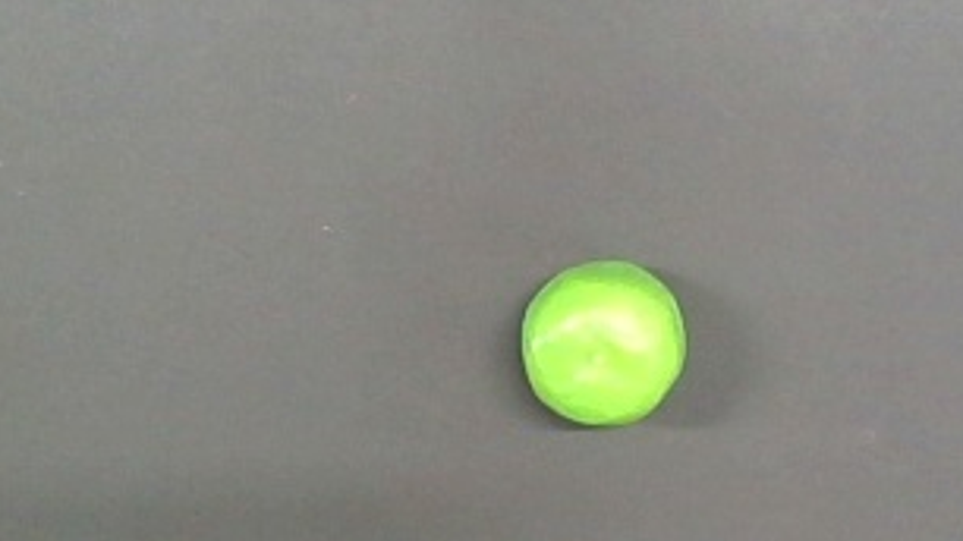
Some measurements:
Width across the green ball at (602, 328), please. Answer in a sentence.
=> Side to side, the width of the green ball at (602, 328) is about 0.073 m.
